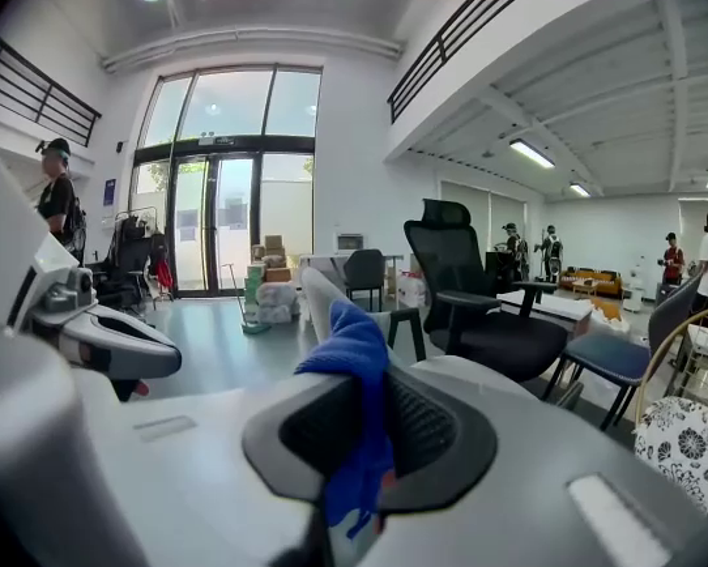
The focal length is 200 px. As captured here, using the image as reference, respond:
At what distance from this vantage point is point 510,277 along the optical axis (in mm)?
3076

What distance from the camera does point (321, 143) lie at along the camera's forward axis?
270.2 centimetres

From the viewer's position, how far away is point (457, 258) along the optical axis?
3.191 feet

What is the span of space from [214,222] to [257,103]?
7.265ft

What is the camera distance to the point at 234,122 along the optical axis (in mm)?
2530

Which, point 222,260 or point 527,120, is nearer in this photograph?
point 527,120

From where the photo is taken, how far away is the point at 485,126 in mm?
1852

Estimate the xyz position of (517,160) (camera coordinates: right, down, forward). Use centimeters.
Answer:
(298.9, -226.5, 249.9)

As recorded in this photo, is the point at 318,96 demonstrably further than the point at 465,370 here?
Yes

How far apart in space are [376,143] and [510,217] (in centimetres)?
381.8

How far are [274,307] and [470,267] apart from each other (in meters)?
1.92

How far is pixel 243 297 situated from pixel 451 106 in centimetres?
388.8

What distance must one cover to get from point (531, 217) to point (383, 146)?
4.43m

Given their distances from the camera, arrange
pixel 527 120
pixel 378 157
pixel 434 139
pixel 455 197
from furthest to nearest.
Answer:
pixel 455 197, pixel 378 157, pixel 434 139, pixel 527 120

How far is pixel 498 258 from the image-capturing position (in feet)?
11.14

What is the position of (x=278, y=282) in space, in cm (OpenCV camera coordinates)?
(-83.3, -0.1, 214.6)

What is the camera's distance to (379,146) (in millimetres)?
2875

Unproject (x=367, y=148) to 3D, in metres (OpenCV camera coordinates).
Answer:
(0.186, -2.241, 2.845)

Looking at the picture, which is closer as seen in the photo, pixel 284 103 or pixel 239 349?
pixel 239 349

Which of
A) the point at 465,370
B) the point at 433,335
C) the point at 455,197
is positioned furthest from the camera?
the point at 455,197

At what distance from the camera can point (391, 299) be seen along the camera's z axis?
3.00m

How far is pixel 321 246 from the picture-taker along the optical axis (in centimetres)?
305.8

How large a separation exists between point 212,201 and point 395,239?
10.415 ft
